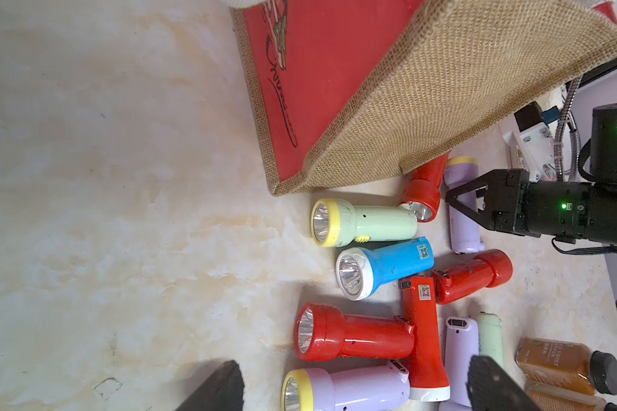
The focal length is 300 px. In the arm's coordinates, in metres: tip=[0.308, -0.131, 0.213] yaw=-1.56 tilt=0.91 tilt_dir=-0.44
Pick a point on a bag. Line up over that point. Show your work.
Bag: at (401, 48)
Spot straight below the gripper: (241, 338)
Error right in the picture ~ 0.020 m
Error up in the picture ~ 0.124 m
Picture right, in the arm's axes = (cos(yaw), sin(yaw)) = (cos(-1.56), sin(-1.56)) = (0.011, -1.000)
Picture up, in the arm's axes = (-sin(yaw), cos(yaw)) = (1.000, 0.011)
Move = error right * picture right + error up * picture up = 0.020 * (0.011, -1.000) + 0.124 * (1.000, 0.011) = (0.124, -0.019) m
Target = tip + move = (0.308, -0.131) + (0.124, -0.019) = (0.432, -0.150) m
Length of the move = sqrt(0.124**2 + (-0.019)**2) = 0.125 m
Lined up to begin with (within 0.02 m)? 0.125 >= 0.02, so no
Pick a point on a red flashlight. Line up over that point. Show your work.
Red flashlight: at (488, 269)
Spot straight below the gripper: (241, 338)
Error right in the picture ~ 0.295 m
Error up in the picture ~ 0.069 m
Picture right, in the arm's axes = (cos(yaw), sin(yaw)) = (cos(-1.56), sin(-1.56)) = (0.011, -1.000)
Picture up, in the arm's axes = (-sin(yaw), cos(yaw)) = (1.000, 0.011)
Move = error right * picture right + error up * picture up = 0.295 * (0.011, -1.000) + 0.069 * (1.000, 0.011) = (0.072, -0.294) m
Target = tip + move = (0.308, -0.131) + (0.072, -0.294) = (0.380, -0.425) m
Length of the move = sqrt(0.072**2 + (-0.294)**2) = 0.303 m
Lined up to begin with (within 0.02 m)? 0.303 >= 0.02, so no
